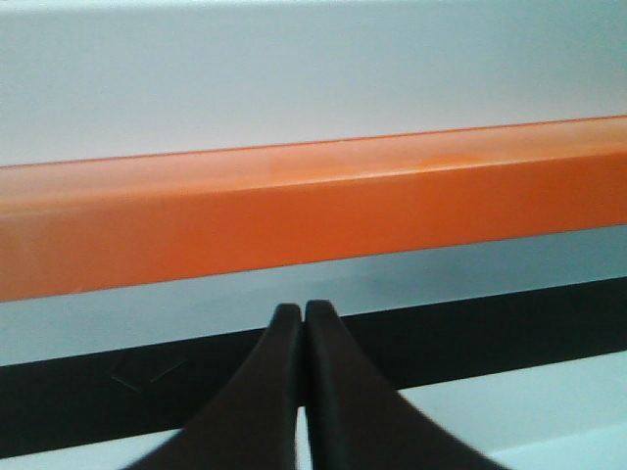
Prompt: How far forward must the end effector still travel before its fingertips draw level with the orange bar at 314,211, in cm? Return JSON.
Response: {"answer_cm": 1.0}

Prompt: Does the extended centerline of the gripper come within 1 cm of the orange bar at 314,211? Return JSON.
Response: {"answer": false}

